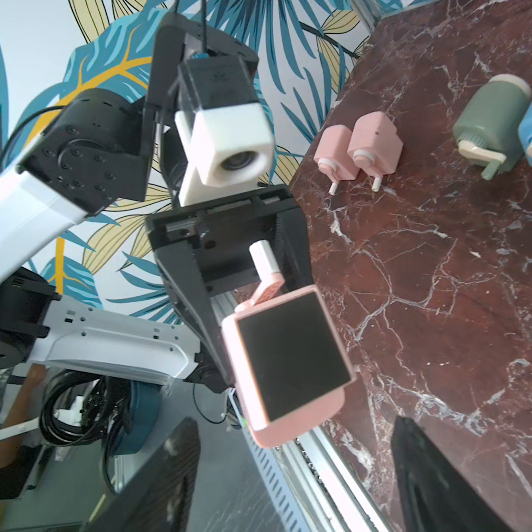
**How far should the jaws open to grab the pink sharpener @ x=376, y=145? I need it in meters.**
~0.083 meters

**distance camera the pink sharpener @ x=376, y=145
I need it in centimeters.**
~46.0 centimeters

